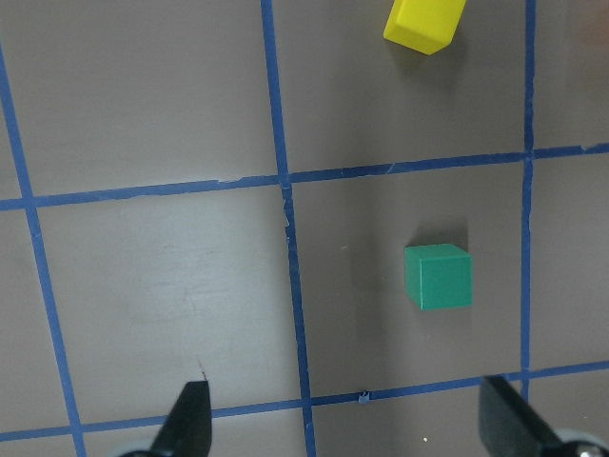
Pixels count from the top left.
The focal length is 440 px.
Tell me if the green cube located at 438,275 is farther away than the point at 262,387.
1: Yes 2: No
2

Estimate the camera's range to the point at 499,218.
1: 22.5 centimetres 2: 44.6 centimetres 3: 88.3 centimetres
2

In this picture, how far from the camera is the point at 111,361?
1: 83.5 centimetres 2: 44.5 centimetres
2

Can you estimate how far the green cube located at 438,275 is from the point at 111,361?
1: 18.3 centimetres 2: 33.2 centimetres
2

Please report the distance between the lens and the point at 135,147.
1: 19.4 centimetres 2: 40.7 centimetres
2

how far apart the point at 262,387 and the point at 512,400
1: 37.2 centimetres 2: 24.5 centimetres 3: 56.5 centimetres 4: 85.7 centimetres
1

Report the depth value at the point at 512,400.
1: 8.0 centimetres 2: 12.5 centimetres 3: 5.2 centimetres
2

